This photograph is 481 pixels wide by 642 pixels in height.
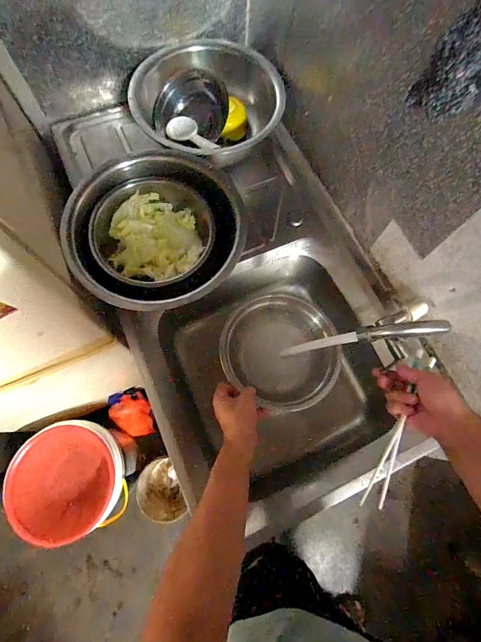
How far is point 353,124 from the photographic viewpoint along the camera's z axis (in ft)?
1.970

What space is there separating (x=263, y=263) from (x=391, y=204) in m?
0.277

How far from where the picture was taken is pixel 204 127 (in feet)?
2.548

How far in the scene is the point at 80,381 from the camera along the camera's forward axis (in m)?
1.129

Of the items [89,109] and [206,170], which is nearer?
[206,170]

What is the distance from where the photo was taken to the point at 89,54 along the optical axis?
2.325 feet

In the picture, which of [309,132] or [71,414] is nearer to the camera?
[309,132]

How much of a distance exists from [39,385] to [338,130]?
1.133 m

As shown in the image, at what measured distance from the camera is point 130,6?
666mm

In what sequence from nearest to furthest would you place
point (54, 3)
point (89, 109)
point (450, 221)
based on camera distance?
point (450, 221) → point (54, 3) → point (89, 109)

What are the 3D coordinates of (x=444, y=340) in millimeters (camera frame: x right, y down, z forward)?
(374, 35, 585)

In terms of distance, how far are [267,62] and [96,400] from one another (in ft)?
3.737

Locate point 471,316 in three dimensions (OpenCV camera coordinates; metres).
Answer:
(0.370, -0.008, 0.510)

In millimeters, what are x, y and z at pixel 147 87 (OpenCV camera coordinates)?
(-210, -526, 720)

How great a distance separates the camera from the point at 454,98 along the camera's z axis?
373mm

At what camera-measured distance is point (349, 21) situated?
52.4cm

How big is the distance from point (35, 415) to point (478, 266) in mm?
1280

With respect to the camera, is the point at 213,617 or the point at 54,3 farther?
the point at 54,3

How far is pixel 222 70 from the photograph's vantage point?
71.8 centimetres

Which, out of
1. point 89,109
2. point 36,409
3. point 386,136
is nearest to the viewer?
point 386,136

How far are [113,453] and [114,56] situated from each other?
3.401 ft

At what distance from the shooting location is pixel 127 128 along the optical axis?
820mm

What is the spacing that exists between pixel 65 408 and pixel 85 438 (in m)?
0.147
